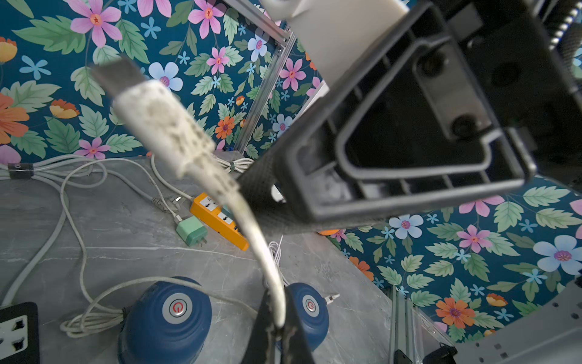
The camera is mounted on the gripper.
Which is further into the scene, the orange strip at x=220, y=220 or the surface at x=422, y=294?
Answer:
the surface at x=422, y=294
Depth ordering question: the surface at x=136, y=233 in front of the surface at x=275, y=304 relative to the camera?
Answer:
no
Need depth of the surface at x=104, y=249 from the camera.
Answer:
32.3 cm
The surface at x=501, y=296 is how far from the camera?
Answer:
54.5 cm
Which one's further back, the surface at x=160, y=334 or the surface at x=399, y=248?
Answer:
the surface at x=399, y=248
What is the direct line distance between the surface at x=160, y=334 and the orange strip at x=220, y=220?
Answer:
27.0 cm
